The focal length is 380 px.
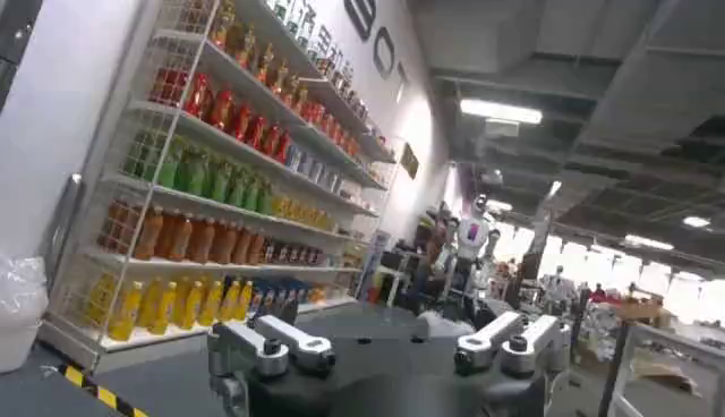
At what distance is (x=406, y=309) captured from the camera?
5671 millimetres

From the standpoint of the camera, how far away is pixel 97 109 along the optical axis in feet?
4.542

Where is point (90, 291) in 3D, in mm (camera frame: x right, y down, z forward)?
(-1050, 289, 1409)

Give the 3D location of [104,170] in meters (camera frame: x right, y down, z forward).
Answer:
(-0.992, -0.170, 1.407)

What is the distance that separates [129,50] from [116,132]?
1.041 feet

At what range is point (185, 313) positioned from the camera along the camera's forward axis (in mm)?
1755

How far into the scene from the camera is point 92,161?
1.390 m

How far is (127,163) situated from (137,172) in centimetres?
5.2

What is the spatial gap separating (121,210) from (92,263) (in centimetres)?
23.1

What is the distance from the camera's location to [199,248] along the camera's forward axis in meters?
1.710

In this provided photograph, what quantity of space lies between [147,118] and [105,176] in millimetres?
273

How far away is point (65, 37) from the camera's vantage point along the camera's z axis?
4.045 ft

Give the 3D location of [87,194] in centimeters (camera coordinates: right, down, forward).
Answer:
(-104.6, -7.9, 139.1)

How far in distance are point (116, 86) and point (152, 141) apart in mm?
228

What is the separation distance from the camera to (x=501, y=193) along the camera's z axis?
6.652 m

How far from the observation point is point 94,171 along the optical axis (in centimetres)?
139.6

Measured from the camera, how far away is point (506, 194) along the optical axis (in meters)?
6.620

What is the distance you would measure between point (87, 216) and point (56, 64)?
53.5cm
